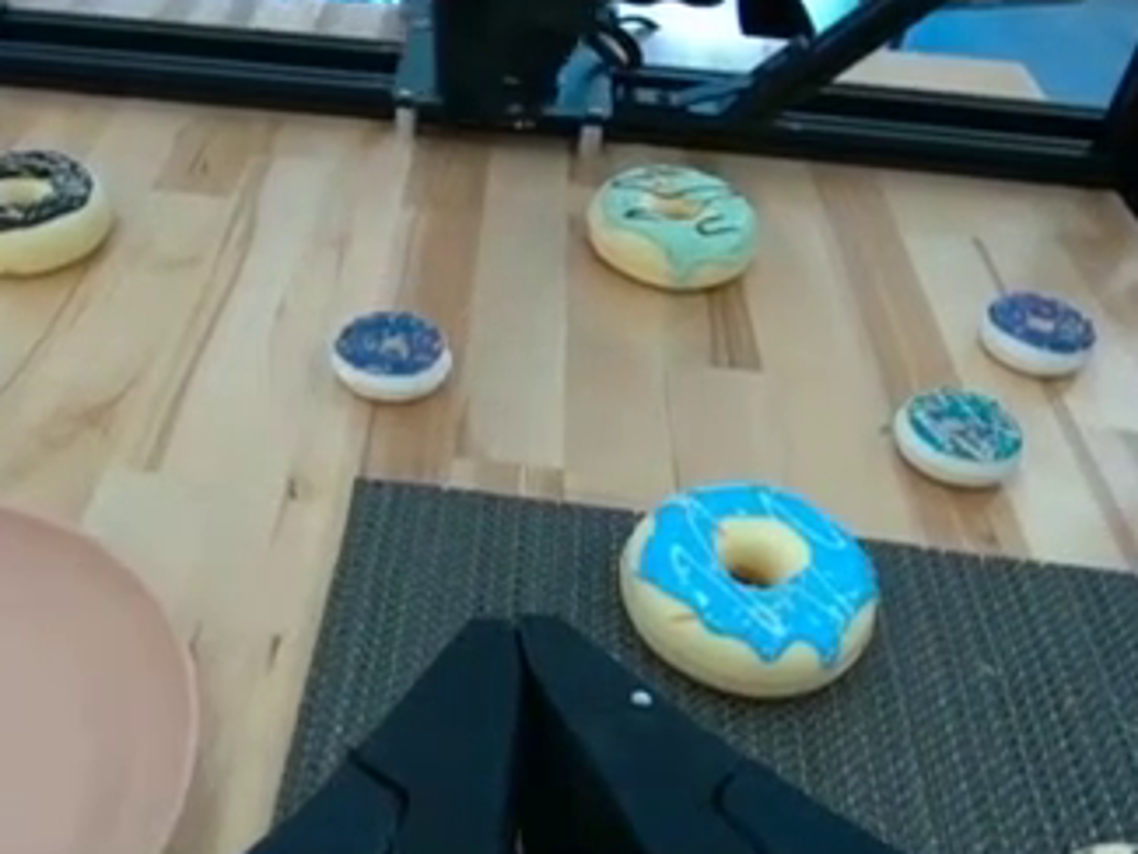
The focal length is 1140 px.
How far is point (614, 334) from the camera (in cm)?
51.7
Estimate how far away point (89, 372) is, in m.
0.475
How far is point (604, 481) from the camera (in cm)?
44.2
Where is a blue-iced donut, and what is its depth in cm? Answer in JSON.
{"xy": [747, 575], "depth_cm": 38.0}
